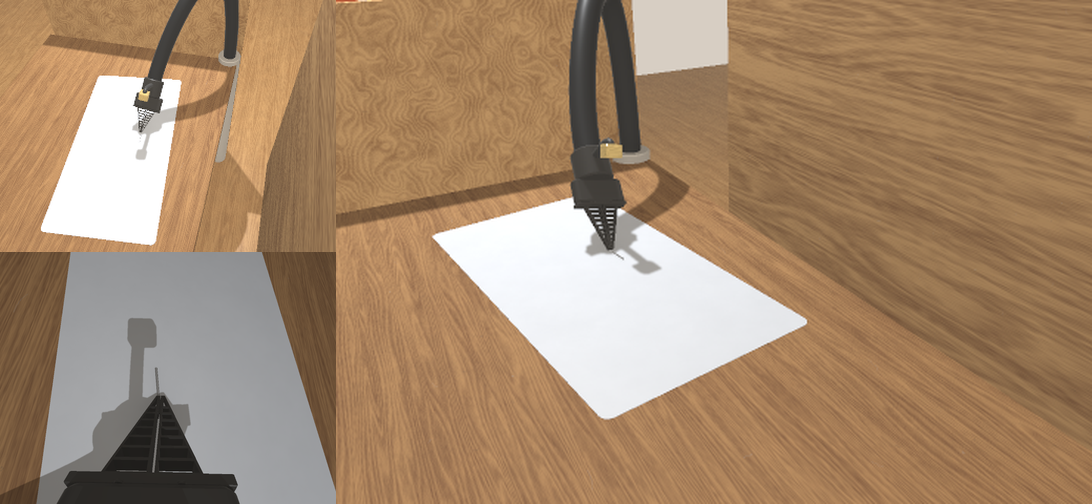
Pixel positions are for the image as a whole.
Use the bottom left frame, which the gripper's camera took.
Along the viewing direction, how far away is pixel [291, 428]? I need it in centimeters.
about 18.7 cm

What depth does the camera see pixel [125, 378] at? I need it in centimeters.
about 15.8 cm

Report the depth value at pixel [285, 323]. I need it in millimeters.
about 238 mm

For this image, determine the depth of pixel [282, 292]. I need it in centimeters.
about 25.8 cm

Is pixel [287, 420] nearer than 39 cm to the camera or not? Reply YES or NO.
YES

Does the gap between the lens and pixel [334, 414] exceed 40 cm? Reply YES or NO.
NO

